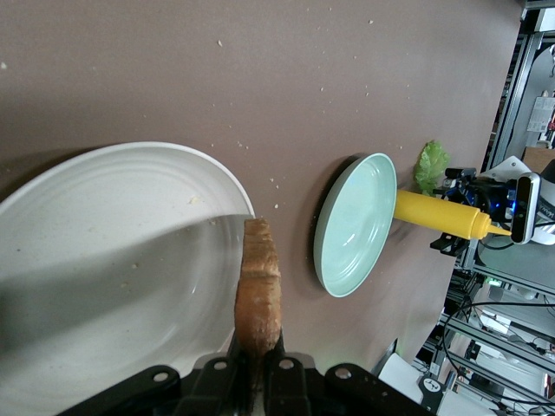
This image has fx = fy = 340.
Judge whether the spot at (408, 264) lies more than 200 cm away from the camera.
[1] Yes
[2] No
2

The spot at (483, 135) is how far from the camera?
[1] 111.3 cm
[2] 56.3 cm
1

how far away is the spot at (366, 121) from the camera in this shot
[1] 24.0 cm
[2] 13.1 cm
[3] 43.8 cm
3

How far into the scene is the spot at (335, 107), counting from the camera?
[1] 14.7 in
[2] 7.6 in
1

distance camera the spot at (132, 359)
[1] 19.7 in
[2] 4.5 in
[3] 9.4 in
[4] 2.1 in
3

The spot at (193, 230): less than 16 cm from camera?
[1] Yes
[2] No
2

